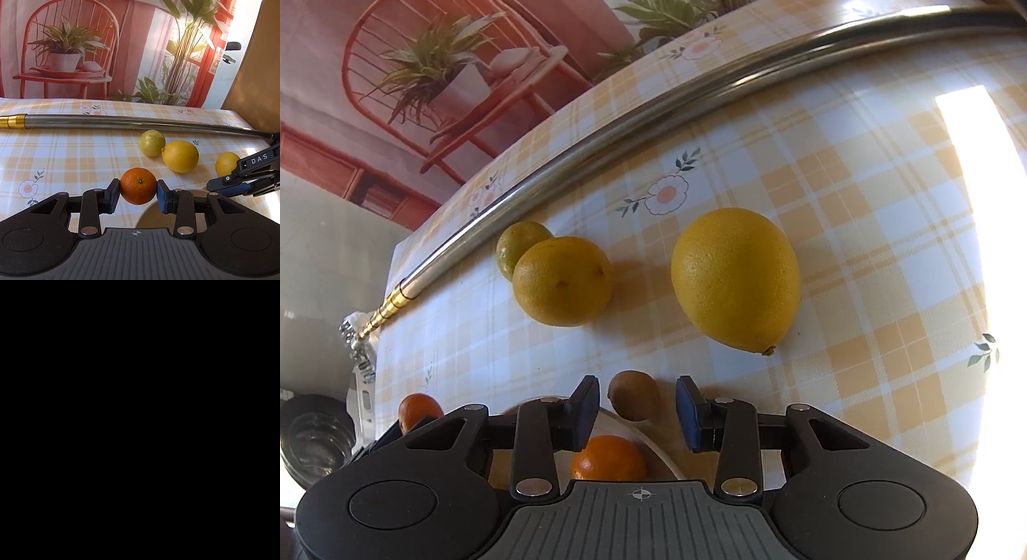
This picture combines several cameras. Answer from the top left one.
I'm trying to figure out if the pale plate at pixel (151, 217) or the greenish lemon at pixel (152, 143) is closer to the camera. Which?
The pale plate
If I'm looking through this camera, how far away is the big yellow lemon at pixel (180, 156)?
Around 25.1 centimeters
Out of the long metal rod at pixel (118, 124) and the smaller lemon at pixel (226, 163), which is closer in?
The smaller lemon
Please work out how wide the greenish lemon at pixel (152, 143) is.
Around 4.7 centimeters
How far apart, point to point, are the long metal rod at pixel (118, 124) and the smaller lemon at pixel (226, 163)?
Around 21.9 centimeters
